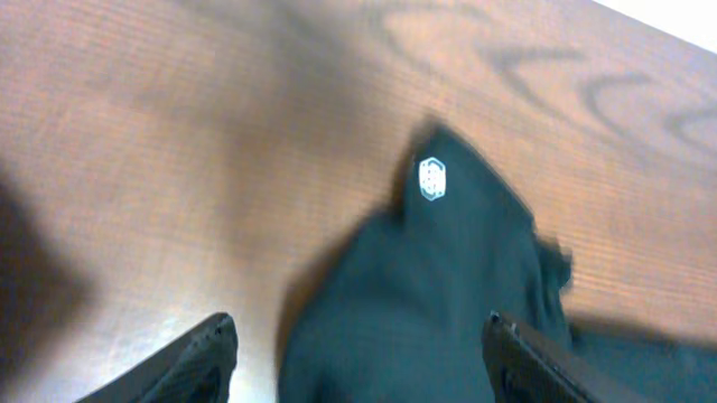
Along the image's horizontal axis, which side of the plain black garment at 446,261 do the jaws fall on? left
Judging by the image, which way, down or up, should the small white logo go to reach the plain black garment at 446,261? down
Keeping the gripper fixed, which way in the image must the small white logo be moved to line up with it: left or right? left
gripper goes 10 inches forward, fingertips short of the small white logo? (yes/no) no
